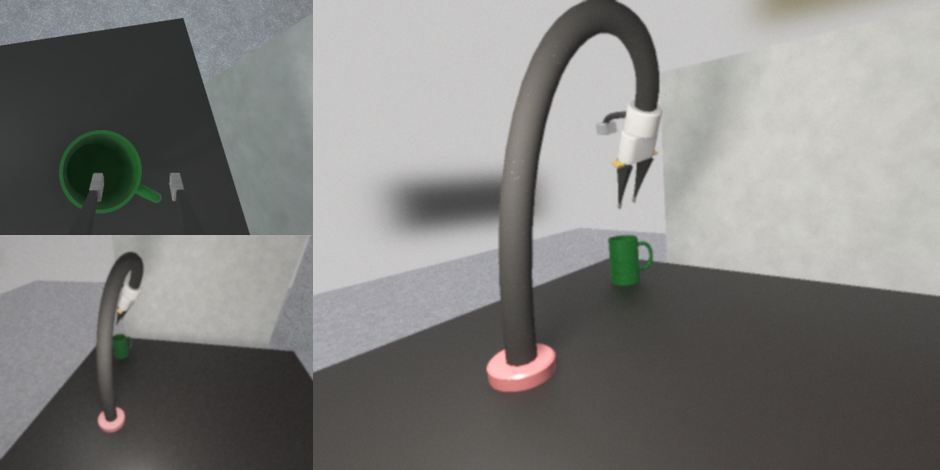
* **point [271, 106] or the mug seen at [105, 164] in front:** mug seen at [105, 164]
* **farther object (point [107, 155] | point [108, 18]):** point [108, 18]
* **the mug seen at [105, 164] → point [271, 106] length (centimetres):** 58
